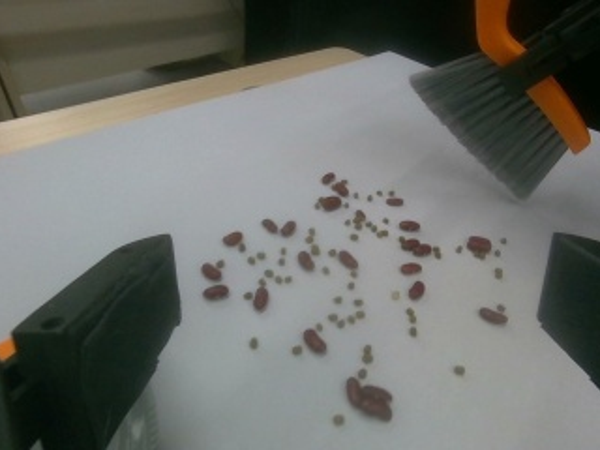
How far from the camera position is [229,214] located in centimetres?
30.8

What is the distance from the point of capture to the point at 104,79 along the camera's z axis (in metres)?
1.558

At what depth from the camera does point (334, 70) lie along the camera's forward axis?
553mm

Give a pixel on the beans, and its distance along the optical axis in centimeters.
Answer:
(347,259), 27.7 centimeters

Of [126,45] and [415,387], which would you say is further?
[126,45]

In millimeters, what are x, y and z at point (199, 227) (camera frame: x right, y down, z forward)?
(-71, 2, 295)

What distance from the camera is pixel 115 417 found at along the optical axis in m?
0.067

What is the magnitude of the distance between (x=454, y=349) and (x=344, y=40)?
1.227 m

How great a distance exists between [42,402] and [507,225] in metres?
0.339

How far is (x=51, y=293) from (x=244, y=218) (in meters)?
0.129

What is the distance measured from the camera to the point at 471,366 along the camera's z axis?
0.741 ft

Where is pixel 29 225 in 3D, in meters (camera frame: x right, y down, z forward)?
(-0.183, 0.001, 0.282)

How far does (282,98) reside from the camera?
469 mm

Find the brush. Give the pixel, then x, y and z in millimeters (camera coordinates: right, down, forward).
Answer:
(510, 122), at (163, -79, 306)

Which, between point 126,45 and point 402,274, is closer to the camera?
point 402,274

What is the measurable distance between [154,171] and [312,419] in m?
0.235

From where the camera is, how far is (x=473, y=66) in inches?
11.80

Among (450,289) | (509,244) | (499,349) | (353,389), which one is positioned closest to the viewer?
(353,389)

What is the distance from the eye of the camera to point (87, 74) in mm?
1413
